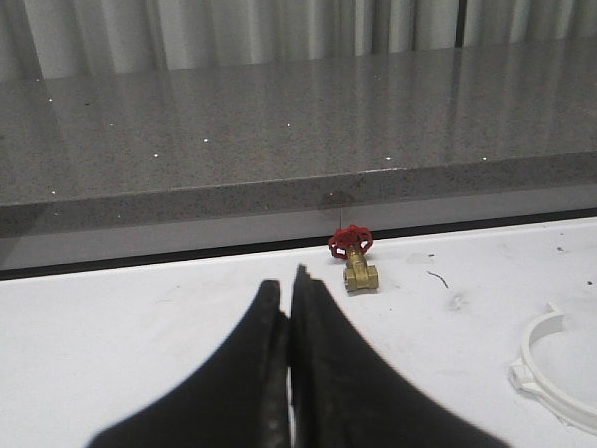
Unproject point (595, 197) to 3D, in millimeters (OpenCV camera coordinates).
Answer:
(377, -34, 630)

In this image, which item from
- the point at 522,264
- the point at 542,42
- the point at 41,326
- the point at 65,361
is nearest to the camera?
the point at 65,361

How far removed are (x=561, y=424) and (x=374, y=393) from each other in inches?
15.07

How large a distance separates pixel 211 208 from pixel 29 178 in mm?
235

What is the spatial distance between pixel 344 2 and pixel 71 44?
606mm

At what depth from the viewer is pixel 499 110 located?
732 millimetres

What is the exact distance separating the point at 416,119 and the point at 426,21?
52.2cm

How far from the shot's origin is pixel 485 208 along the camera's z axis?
62.0 centimetres

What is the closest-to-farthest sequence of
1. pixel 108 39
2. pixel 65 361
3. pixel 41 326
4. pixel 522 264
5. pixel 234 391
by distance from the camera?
pixel 234 391 → pixel 65 361 → pixel 41 326 → pixel 522 264 → pixel 108 39

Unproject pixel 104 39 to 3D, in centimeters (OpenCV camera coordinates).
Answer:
(-42.2, -40.2, 105.6)

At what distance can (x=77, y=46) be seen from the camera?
1073mm

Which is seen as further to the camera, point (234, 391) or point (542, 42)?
point (542, 42)

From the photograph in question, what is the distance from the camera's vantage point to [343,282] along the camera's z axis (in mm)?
546

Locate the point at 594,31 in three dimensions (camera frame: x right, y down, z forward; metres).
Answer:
(0.731, -0.476, 1.207)

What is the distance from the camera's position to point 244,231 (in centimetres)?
59.8

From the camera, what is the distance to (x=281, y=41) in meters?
1.111

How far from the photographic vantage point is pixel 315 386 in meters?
0.079

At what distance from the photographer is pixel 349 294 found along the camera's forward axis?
20.83 inches

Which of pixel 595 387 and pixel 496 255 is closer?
pixel 595 387

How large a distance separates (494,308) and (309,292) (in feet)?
1.439

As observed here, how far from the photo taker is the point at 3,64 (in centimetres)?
107.5

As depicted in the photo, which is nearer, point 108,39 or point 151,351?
point 151,351

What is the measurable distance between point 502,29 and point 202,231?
0.958m
